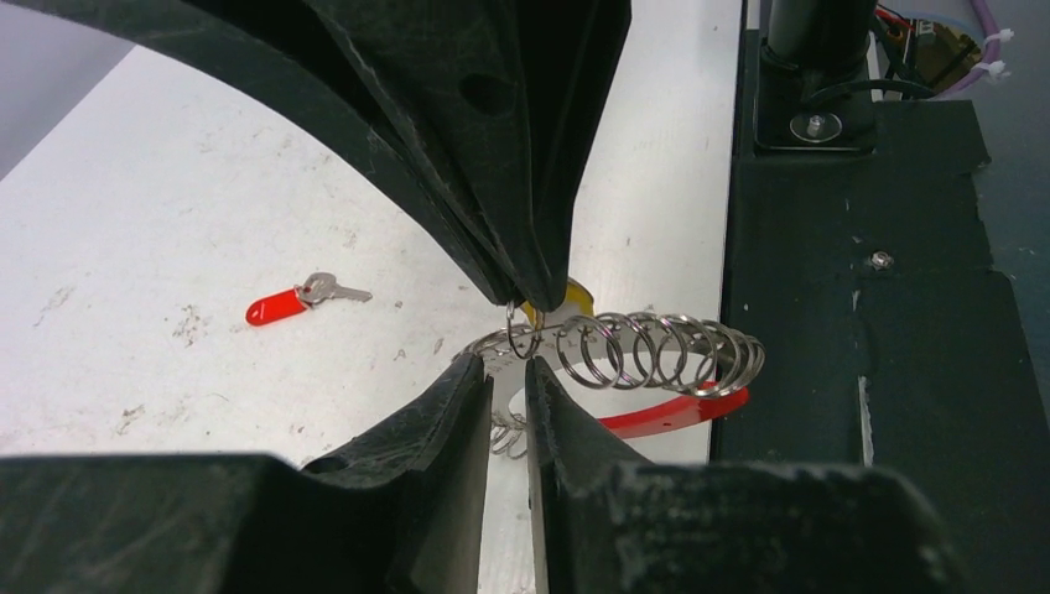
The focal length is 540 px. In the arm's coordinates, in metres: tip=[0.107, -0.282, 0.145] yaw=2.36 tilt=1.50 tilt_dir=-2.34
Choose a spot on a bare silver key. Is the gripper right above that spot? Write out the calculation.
Bare silver key: at (318, 290)
Where the gripper would land: (503, 364)
Offset right in the picture: about -0.164 m
Offset up in the picture: about 0.144 m
Picture right, in the arm's axes = (cos(yaw), sin(yaw)) = (cos(2.36), sin(2.36)) = (-0.710, 0.704)
Picture up, in the arm's axes = (-sin(yaw), cos(yaw)) = (-0.704, -0.710)
Move = offset right * picture right + offset up * picture up = -0.164 * (-0.710, 0.704) + 0.144 * (-0.704, -0.710) = (0.015, -0.218) m
Target = tip + move = (0.107, -0.282) + (0.015, -0.218) = (0.122, -0.500) m
Length of the move = sqrt(0.015^2 + (-0.218)^2) = 0.219 m
Lined up (within 0.02 m)? 0.219 >= 0.02, so no
